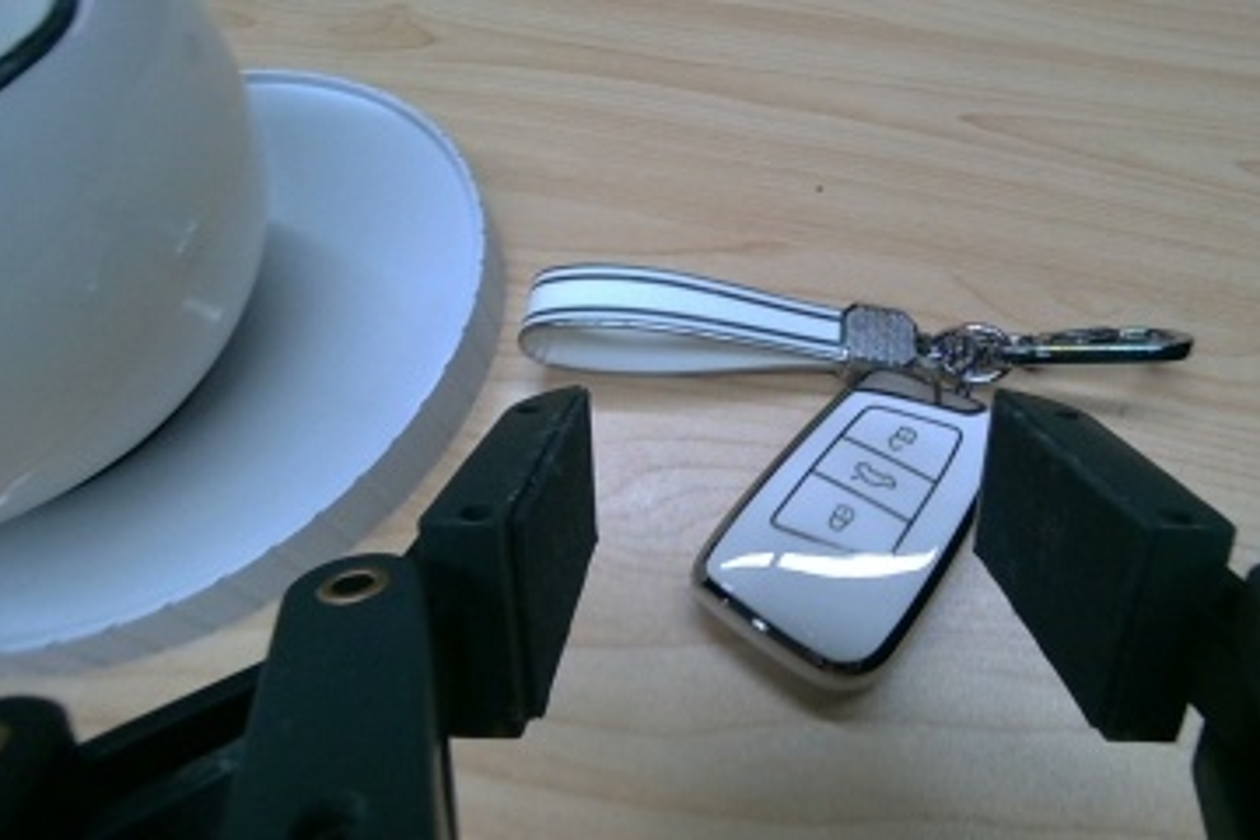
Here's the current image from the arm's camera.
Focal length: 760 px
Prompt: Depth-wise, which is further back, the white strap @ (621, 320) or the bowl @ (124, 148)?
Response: The white strap.

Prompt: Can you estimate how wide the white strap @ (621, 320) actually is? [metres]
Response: Around 0.02 metres.

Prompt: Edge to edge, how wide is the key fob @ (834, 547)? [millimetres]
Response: Around 37 millimetres.

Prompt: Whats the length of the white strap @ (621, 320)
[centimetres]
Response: Around 7 centimetres.

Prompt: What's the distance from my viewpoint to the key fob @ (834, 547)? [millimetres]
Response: Around 139 millimetres.

